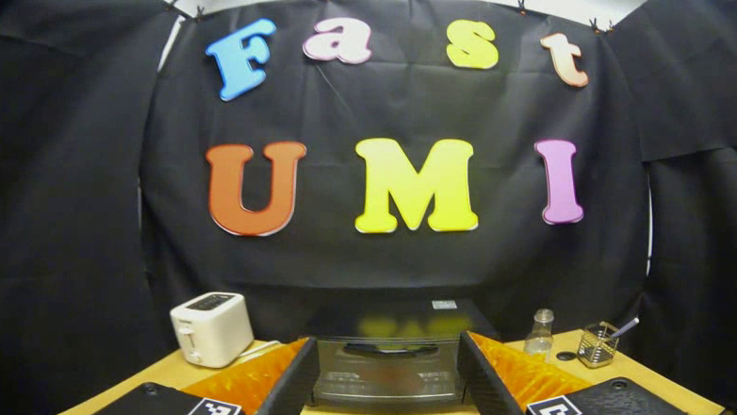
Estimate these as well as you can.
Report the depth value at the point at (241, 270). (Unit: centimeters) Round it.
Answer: 78 cm.
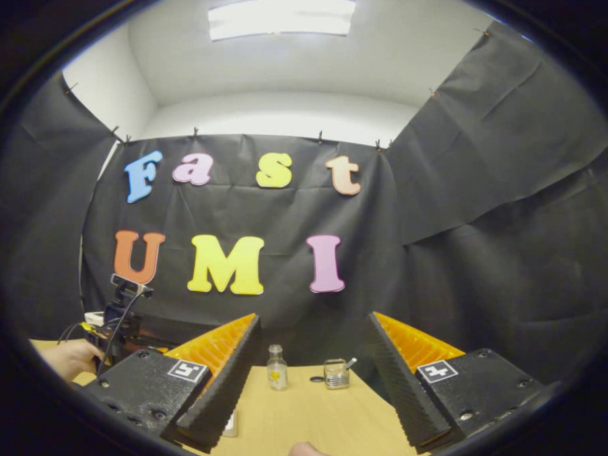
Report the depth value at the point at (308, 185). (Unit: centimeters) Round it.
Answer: 121 cm.
